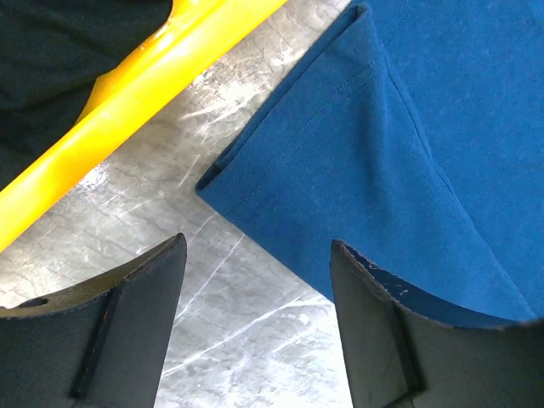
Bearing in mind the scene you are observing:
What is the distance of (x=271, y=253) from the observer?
197 mm

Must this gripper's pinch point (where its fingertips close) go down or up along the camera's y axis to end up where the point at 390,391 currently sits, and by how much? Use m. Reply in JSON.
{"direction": "down", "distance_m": 0.025}

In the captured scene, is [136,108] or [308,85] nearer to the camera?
[136,108]

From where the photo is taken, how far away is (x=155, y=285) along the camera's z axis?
112mm

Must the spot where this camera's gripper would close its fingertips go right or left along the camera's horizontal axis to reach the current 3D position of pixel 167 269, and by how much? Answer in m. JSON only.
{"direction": "left", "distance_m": 0.032}

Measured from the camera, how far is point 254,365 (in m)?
0.223

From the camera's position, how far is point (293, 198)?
0.624 feet

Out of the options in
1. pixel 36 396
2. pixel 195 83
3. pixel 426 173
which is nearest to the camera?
pixel 36 396

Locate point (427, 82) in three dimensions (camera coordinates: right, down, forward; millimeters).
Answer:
(94, -73, 196)

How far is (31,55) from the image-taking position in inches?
4.43

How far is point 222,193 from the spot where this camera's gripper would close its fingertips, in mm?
37

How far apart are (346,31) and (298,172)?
74mm

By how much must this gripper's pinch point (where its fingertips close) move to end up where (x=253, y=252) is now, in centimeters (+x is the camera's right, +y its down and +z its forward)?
(-0.4, 0.9, 4.7)

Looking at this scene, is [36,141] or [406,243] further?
[406,243]

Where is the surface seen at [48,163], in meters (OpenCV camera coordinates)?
(-0.063, -0.012, 0.094)

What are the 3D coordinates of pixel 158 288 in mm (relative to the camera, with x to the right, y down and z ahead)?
(-39, 28, 114)

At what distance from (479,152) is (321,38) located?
0.456ft

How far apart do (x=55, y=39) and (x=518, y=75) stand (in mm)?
260

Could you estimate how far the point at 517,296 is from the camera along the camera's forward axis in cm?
28.6

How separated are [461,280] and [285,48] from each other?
0.219 m

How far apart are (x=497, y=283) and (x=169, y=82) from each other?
300 mm

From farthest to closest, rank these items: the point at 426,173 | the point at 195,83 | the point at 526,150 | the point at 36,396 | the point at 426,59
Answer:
the point at 526,150 → the point at 426,173 → the point at 426,59 → the point at 195,83 → the point at 36,396

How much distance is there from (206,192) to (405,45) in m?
0.137

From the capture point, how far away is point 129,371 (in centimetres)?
9.3

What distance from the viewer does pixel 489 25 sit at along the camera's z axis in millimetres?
198

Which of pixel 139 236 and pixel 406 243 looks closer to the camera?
pixel 139 236

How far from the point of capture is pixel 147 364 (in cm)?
10.5
